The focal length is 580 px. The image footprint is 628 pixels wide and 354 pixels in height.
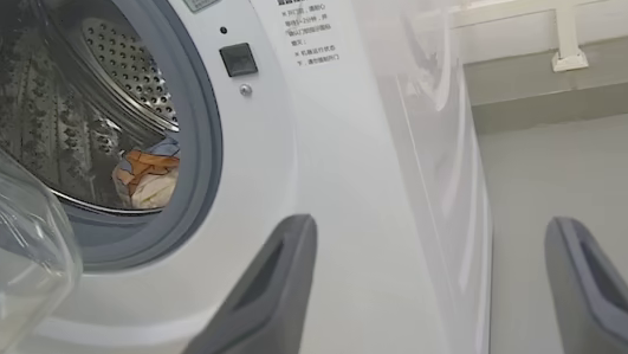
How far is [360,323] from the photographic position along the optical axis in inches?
19.22

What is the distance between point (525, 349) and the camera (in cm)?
67.9

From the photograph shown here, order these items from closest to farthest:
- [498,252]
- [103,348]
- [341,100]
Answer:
[341,100] → [103,348] → [498,252]

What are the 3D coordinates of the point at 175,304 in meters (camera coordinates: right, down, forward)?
(-0.125, 0.117, 0.559)

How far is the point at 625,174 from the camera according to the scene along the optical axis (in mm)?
921

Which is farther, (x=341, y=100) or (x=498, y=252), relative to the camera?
(x=498, y=252)

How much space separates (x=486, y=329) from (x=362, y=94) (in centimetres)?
41.7

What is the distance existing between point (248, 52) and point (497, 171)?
75.7cm

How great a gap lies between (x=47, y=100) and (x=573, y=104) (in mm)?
908

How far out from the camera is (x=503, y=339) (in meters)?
0.704

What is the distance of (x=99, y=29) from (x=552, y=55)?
885 millimetres

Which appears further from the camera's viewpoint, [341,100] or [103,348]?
[103,348]

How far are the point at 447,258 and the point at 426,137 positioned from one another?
10.6 centimetres

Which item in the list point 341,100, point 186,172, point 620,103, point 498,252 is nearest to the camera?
point 341,100

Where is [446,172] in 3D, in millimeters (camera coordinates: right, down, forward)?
(123, -5, 536)

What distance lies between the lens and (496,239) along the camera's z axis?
2.915 ft

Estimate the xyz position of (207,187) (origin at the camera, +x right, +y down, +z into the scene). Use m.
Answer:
(-0.082, 0.008, 0.477)

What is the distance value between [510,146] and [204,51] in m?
0.843

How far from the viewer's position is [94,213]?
0.632 m

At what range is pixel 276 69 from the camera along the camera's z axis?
407mm

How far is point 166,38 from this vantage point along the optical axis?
420 millimetres

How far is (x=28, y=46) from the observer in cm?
82.4

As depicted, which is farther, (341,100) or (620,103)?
(620,103)
